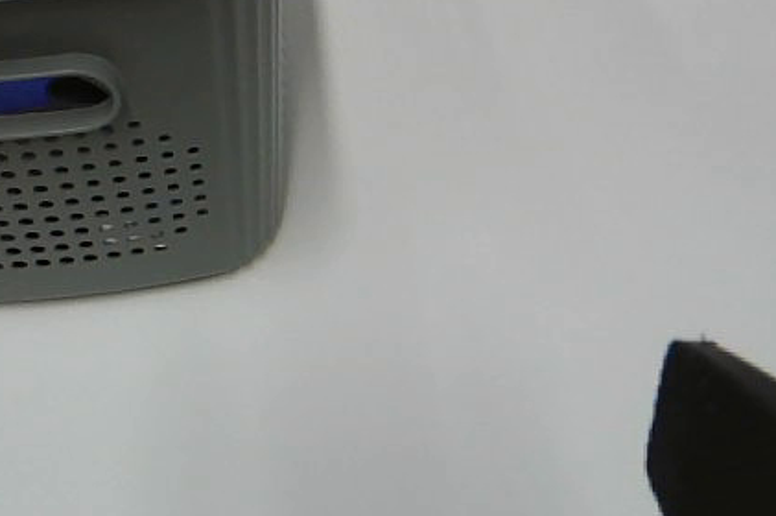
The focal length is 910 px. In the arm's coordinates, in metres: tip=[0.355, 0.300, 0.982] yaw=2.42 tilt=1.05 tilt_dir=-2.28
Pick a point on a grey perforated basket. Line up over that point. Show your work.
Grey perforated basket: at (24, 201)
Going straight down, the gripper lands: below the picture
Gap right in the picture ≈ -0.107 m
Gap up in the picture ≈ 0.168 m
Picture right, in the arm's axes = (cos(yaw), sin(yaw)) = (cos(2.42), sin(2.42)) = (-0.751, 0.661)
Picture up, in the arm's axes = (-sin(yaw), cos(yaw)) = (-0.661, -0.751)
Move = gap right · picture right + gap up · picture up = -0.107 · (-0.751, 0.661) + 0.168 · (-0.661, -0.751) = (-0.031, -0.197) m
Goal = tip + move = (0.355, 0.300) + (-0.031, -0.197) = (0.324, 0.103) m
Distance to move = √((-0.031)² + (-0.197)²) = 0.199 m
Lined up already (within 0.02 m)? 0.199 ≥ 0.02, so no
